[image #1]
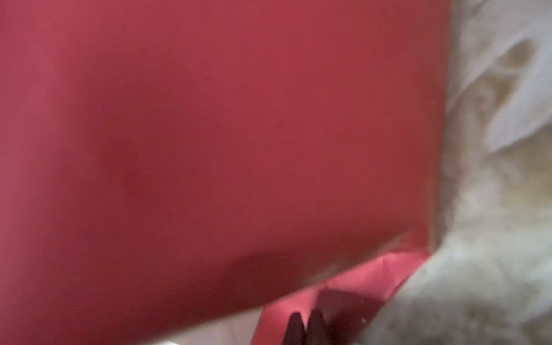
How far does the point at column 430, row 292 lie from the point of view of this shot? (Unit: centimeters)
7 cm.

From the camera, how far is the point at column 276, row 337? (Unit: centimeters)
11 cm.

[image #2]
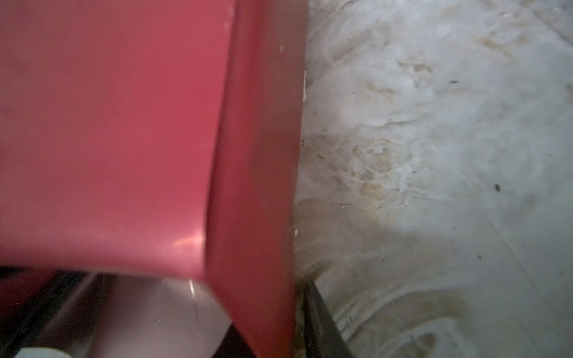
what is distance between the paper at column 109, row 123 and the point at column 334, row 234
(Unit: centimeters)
9 cm.

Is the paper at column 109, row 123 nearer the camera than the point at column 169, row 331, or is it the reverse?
The paper at column 109, row 123.

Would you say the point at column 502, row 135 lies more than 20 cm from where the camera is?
No.

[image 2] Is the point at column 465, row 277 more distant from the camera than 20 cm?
No.

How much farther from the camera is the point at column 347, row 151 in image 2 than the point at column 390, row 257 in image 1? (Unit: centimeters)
3 cm.

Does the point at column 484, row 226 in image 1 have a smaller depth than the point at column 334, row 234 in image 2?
Yes.

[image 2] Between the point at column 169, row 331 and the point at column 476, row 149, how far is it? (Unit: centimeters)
18 cm.

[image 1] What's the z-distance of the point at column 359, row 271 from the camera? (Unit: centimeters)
8 cm.

